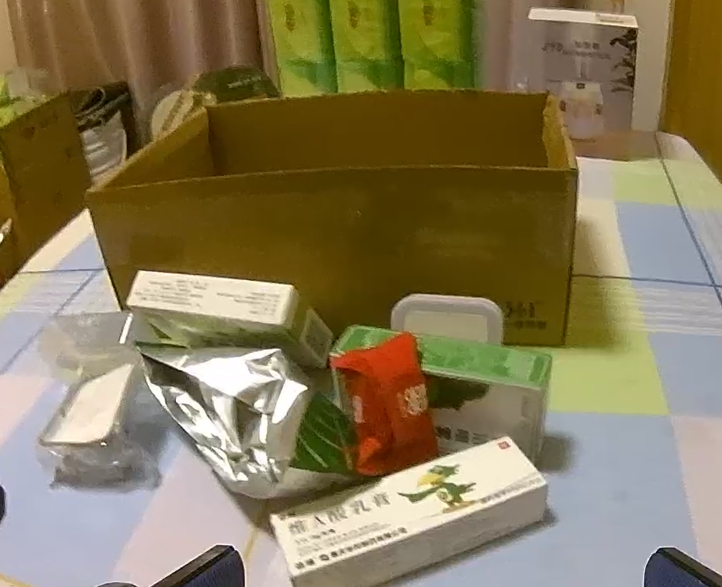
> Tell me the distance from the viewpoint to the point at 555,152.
Roughly 41.7 centimetres.
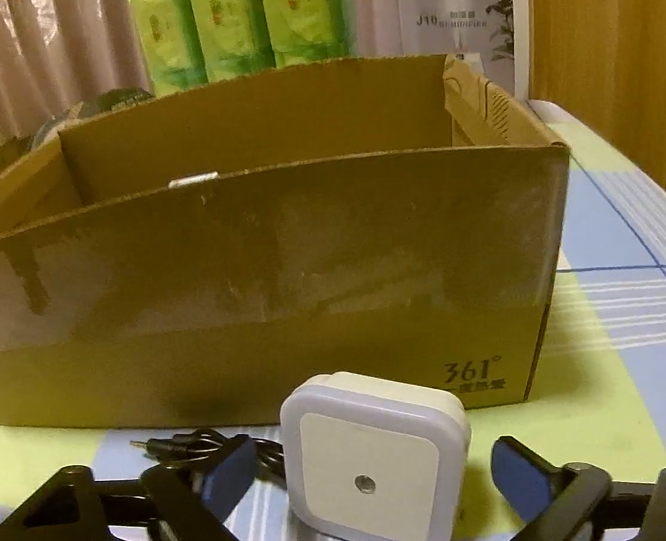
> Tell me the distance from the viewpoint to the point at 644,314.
Roughly 22.9 centimetres.
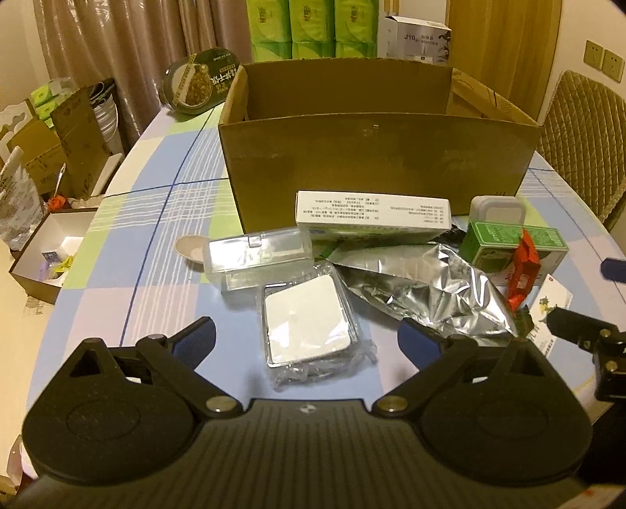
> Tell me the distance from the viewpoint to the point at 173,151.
Roughly 43.4 centimetres.
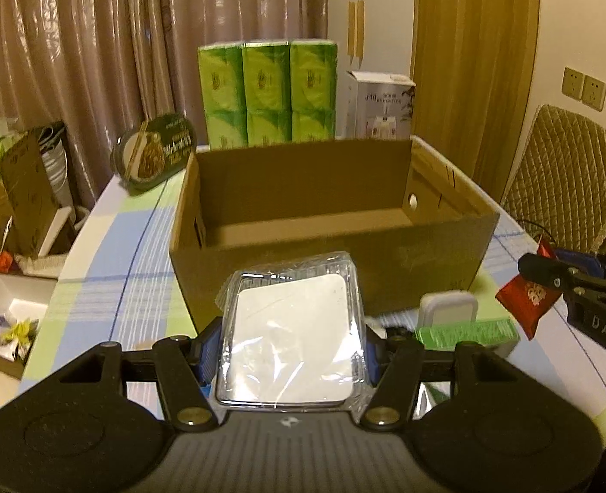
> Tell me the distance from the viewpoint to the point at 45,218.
Roughly 99.3 centimetres.
